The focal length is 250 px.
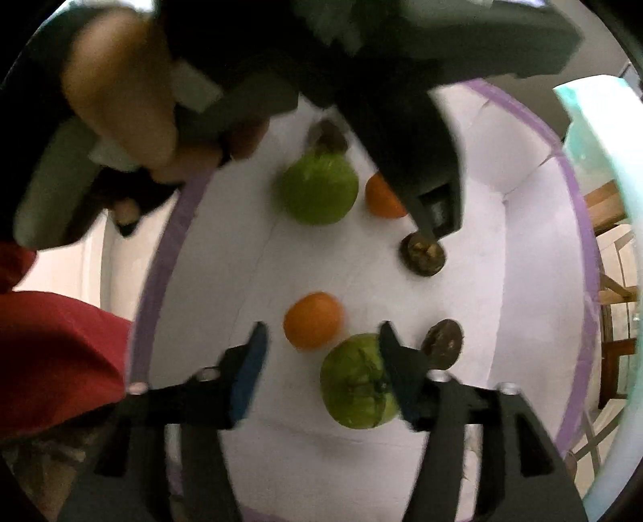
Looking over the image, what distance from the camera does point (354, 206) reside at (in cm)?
22.4

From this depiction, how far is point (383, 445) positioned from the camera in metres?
0.17

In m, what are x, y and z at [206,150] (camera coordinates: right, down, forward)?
(-0.042, -0.042, 0.075)

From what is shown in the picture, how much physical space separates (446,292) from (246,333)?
180 millimetres

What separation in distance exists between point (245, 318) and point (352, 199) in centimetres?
12.9

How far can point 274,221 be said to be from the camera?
0.701 feet

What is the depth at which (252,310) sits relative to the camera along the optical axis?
0.645 feet

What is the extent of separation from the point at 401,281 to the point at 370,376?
97mm

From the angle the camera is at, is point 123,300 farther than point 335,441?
Yes

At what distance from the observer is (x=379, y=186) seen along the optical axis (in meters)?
0.20

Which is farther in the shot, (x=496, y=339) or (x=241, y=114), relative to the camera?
(x=496, y=339)

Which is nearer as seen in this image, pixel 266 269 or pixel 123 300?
pixel 266 269

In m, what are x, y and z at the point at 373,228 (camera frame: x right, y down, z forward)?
(0.047, -0.035, 0.219)

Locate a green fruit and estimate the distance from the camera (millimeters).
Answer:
[354, 381], 138 millimeters

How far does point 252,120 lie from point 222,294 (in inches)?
4.80

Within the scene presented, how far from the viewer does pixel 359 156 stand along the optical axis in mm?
241

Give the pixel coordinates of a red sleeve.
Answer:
(52,353)

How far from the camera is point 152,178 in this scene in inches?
2.85

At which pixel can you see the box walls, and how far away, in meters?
[522, 224], 0.197 meters

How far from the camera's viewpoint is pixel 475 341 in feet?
0.64
